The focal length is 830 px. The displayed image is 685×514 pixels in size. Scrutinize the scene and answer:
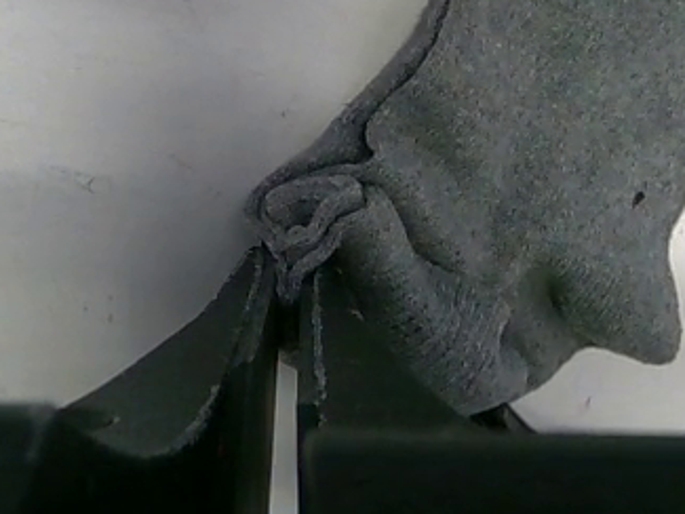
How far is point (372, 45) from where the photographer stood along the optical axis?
144 mm

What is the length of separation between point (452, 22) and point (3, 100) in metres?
0.076

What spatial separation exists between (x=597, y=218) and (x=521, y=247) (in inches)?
0.76

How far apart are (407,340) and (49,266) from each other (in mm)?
68

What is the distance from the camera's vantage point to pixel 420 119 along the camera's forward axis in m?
0.149

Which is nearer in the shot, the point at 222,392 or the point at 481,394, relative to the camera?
the point at 222,392

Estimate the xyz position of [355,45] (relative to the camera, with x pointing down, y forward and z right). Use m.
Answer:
(-0.037, 0.143, 0.002)

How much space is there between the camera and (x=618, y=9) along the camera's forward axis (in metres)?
0.155

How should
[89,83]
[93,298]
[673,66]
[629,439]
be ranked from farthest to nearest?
[673,66], [93,298], [89,83], [629,439]

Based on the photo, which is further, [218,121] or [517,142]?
[517,142]

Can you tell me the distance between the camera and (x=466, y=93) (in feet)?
0.490

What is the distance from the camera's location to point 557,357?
19.3 centimetres

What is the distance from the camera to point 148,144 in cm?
13.6

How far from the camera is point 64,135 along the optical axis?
129 mm

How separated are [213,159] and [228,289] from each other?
31mm

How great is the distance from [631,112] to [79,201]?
110mm

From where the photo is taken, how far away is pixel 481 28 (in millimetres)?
145

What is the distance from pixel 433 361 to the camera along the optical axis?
0.167m

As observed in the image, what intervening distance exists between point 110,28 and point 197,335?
0.053m

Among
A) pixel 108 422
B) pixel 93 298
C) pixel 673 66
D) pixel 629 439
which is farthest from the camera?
pixel 673 66

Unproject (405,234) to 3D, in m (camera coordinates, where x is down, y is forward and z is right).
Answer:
(-0.004, 0.156, 0.012)

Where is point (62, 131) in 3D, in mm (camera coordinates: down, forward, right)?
(-20, 129, -44)

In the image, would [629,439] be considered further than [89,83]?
No
